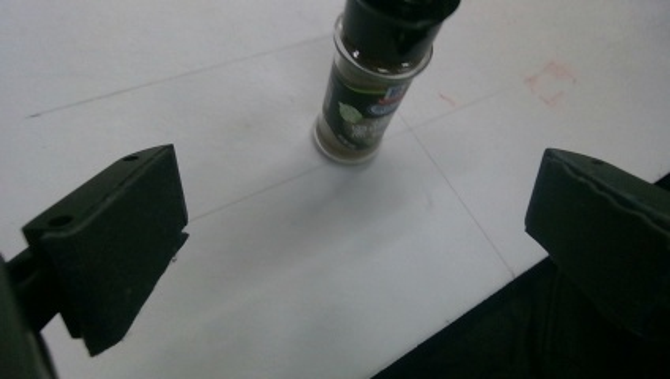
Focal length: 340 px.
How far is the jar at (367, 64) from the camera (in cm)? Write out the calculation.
Actual size: about 3.6 cm
Edges: (336, 49), (409, 86)
Size in the image = sqrt((409 - 336)^2 + (86 - 49)^2) = 82 px
Depth = focal length * actual size / size in the image = 340 * 3.6 / 82 = 14.9 cm
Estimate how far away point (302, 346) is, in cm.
15.7
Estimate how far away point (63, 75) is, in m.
0.19
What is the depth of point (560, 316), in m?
0.18
